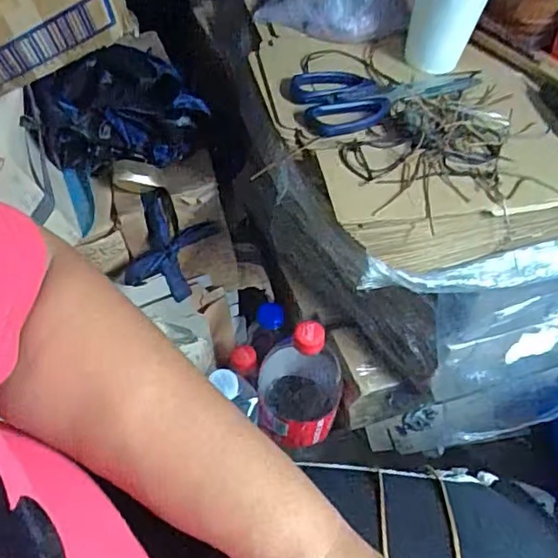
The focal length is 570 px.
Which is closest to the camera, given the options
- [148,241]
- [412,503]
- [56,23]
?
[412,503]

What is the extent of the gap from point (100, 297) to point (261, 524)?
132 mm

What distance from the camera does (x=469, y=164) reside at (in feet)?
1.57

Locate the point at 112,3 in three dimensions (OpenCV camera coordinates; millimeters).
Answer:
(-134, -221, 444)

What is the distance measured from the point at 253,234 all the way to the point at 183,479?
48.0cm

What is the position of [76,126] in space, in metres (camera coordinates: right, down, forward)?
(-0.201, -0.151, 0.545)

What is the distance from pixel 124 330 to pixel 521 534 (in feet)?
0.88

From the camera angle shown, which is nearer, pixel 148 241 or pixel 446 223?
pixel 446 223

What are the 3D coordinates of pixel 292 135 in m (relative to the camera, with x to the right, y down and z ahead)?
(0.011, -0.124, 0.494)

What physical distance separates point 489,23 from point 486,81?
0.06 meters

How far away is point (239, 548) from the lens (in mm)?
248

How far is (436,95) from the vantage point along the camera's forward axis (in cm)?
52.5

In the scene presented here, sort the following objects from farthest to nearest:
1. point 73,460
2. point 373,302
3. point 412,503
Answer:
1. point 373,302
2. point 412,503
3. point 73,460

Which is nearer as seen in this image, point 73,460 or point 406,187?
point 73,460

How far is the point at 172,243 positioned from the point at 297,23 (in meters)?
0.26

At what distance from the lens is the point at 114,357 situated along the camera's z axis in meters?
0.27

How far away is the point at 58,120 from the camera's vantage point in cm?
52.9

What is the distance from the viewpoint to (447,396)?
0.63 meters

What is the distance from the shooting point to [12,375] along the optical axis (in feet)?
0.84

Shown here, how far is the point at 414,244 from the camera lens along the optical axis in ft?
1.48

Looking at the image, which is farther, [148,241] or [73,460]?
[148,241]

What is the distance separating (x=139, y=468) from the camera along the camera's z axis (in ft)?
0.86

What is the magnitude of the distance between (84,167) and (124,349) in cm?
37.5
